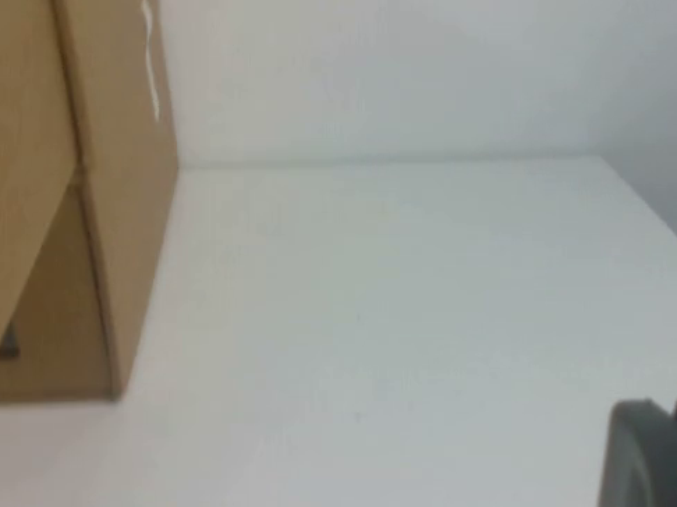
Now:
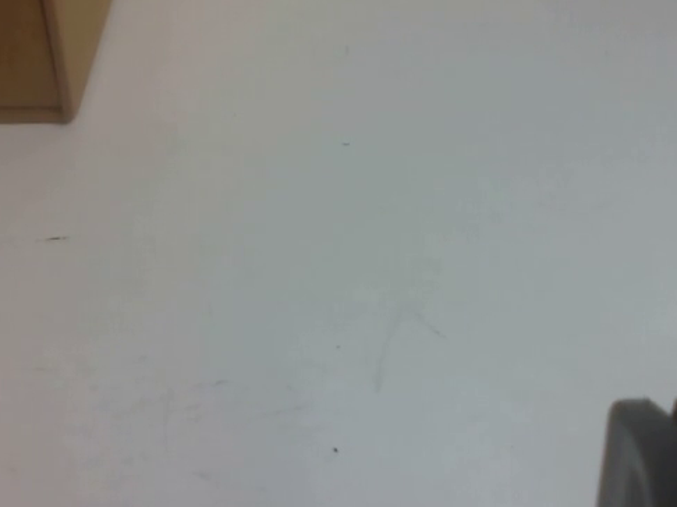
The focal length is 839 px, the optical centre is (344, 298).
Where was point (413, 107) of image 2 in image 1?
[415, 373]
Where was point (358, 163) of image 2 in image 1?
[368, 433]
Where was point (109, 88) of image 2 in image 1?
[152, 362]
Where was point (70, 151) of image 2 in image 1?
[119, 429]
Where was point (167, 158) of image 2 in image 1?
[202, 433]
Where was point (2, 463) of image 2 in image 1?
out of view
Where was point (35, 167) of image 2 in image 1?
[89, 448]
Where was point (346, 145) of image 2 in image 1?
[357, 415]
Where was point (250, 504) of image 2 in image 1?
out of view
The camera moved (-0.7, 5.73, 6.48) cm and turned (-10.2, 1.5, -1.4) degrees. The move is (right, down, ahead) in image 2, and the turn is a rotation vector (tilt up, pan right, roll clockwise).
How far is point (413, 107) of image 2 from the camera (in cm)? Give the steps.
In image 1: (415, 373)
Lens distortion: small
With the camera's turn undone = (415, 373) rotated by (10.2, -1.5, 1.4) degrees = (393, 225)
Disparity in y = 225 - 107 = 118 px
Pixels from centre = 225 - 298 = -73 px
Depth = (focal length × move down - pixels from centre × move ahead) / disparity = (839 × 5.73 - (-73) × 6.48) / 118 = (4807.47 - (-473.04)) / 118 = 5280.51 / 118 = 44.8 cm
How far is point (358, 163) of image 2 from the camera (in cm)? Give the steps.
In image 1: (368, 433)
Lens distortion: small
With the camera's turn undone = (368, 433) rotated by (10.2, -1.5, 1.4) degrees = (344, 283)
Disparity in y = 283 - 163 = 120 px
Pixels from centre = 283 - 298 = -15 px
Depth = (focal length × move down - pixels from centre × move ahead) / disparity = (839 × 5.73 - (-15) × 6.48) / 120 = (4807.47 - (-97.2)) / 120 = 4904.67 / 120 = 40.9 cm
